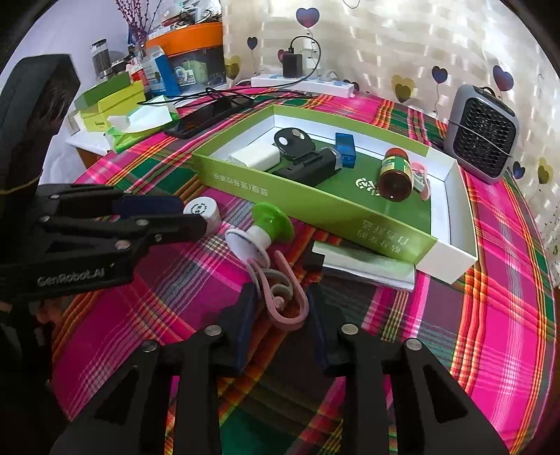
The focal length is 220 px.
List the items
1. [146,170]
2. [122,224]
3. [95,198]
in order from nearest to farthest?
[122,224]
[95,198]
[146,170]

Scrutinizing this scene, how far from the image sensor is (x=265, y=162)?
0.628 feet

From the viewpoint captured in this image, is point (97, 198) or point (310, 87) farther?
point (310, 87)

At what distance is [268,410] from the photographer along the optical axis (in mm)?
85

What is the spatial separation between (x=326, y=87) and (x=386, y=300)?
0.459 meters

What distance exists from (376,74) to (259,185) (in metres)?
0.499

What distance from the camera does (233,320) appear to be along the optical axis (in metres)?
0.082

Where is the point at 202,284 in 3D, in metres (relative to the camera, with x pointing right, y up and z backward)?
(-0.050, -0.033, -0.133)

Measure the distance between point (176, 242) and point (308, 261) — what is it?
0.082 metres

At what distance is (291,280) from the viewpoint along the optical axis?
0.384 ft

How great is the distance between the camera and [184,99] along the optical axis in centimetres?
43.3

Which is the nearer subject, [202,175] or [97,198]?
[97,198]

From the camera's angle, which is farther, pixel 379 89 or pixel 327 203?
pixel 379 89

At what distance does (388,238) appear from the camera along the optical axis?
128 millimetres

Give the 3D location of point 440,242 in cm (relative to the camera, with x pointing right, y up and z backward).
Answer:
(10.0, -0.5, -10.6)

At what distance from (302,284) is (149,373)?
0.336ft

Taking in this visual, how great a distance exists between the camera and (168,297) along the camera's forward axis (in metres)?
0.127

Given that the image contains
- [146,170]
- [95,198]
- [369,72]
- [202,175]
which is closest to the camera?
[95,198]

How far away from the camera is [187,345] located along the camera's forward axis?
0.209ft

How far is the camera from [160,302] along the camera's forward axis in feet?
0.408

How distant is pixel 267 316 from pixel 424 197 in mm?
178

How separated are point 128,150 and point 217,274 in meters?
0.305

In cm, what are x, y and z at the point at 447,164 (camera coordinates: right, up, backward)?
(19.3, 8.0, -18.0)
